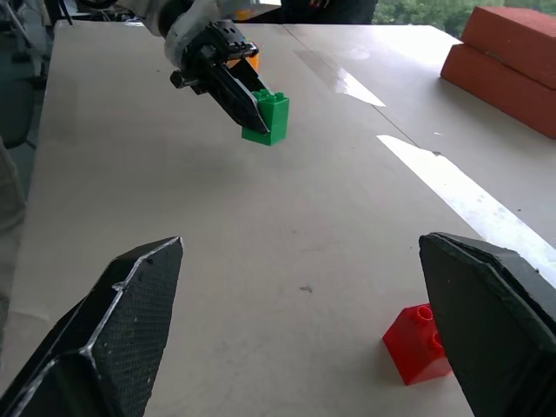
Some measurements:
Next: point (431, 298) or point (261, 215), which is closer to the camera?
point (431, 298)
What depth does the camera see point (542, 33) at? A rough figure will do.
0.40 meters
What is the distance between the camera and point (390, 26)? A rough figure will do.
0.73 meters
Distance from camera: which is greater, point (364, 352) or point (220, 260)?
point (220, 260)
